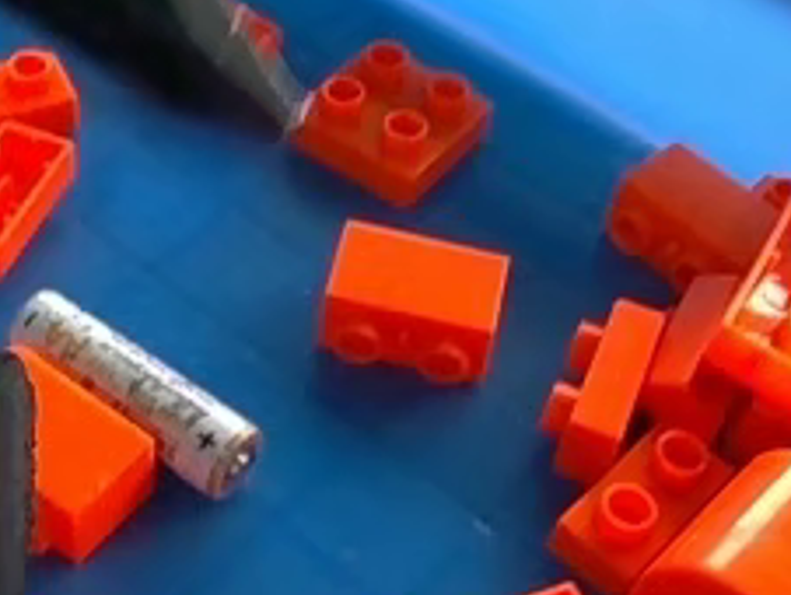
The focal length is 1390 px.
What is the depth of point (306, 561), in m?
0.22
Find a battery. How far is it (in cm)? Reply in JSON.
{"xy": [134, 393], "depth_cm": 22.0}
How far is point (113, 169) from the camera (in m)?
0.27
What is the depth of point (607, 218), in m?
0.27
